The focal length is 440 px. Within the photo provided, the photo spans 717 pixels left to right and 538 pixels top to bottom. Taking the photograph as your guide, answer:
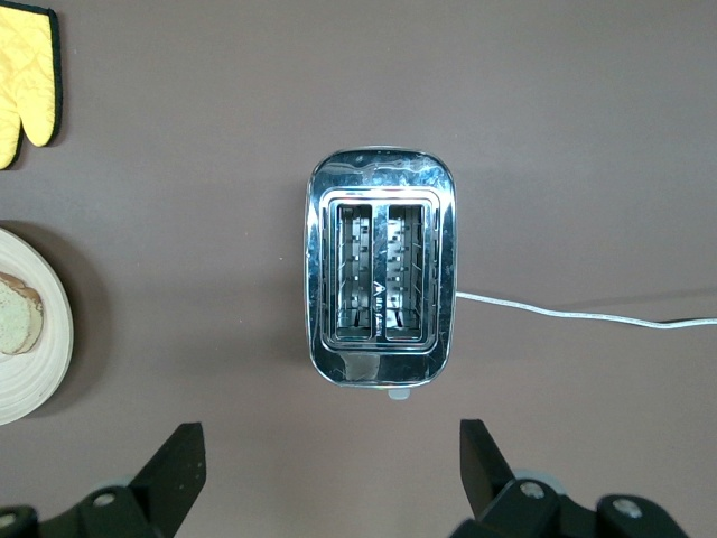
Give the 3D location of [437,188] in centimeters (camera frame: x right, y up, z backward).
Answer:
(7.6, 8.1, -43.1)

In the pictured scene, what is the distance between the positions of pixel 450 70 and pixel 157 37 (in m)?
0.410

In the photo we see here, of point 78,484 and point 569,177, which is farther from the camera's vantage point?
point 78,484

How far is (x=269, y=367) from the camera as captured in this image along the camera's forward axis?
0.646 metres

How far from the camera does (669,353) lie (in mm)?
629

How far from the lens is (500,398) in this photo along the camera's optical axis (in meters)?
0.643

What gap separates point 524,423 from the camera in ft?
2.121

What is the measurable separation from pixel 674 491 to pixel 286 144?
778 mm

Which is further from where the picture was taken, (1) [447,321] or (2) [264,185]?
(2) [264,185]

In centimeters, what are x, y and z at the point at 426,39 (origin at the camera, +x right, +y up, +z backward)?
(8.9, 31.6, -59.0)

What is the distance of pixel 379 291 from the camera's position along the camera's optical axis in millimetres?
446

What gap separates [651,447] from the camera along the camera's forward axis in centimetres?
64.6

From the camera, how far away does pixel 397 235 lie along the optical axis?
47.5 cm

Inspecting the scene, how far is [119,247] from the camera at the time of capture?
63.1 centimetres

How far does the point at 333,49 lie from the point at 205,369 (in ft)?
1.626

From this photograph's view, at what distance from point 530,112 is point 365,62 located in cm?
23.8

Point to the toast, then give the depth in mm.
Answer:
(17,313), 614 mm
